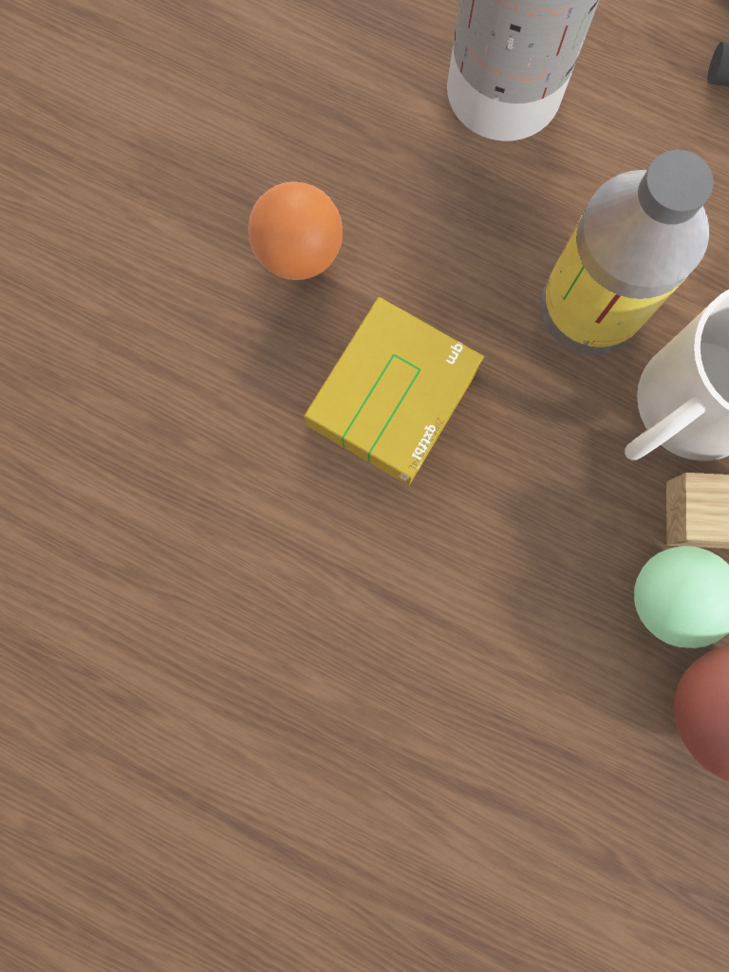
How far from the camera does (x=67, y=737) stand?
49.1 cm

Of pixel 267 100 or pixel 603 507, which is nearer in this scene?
pixel 603 507

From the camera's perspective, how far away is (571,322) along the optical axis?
49.6 cm

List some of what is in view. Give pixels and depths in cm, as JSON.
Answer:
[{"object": "ball", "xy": [684, 596], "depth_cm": 45.0}, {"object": "bottle", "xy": [628, 252], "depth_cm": 41.4}]

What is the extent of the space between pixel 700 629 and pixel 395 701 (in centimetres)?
17.3

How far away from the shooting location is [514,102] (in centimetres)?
51.2

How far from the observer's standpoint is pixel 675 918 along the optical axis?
475mm

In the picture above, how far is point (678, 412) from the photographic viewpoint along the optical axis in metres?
0.441

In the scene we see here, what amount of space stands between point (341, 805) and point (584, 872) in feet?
0.466

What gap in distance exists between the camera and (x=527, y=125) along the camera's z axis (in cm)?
53.9

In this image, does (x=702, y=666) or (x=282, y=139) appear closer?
(x=702, y=666)

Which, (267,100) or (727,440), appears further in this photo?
(267,100)

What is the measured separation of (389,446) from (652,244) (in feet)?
0.578

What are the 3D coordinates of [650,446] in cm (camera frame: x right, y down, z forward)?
(15.2, -2.1, 45.1)

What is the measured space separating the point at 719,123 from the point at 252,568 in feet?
1.366

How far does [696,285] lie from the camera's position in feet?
1.760

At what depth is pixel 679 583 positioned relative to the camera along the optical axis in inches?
17.83

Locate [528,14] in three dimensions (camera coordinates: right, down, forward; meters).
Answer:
(0.085, -0.244, 0.440)
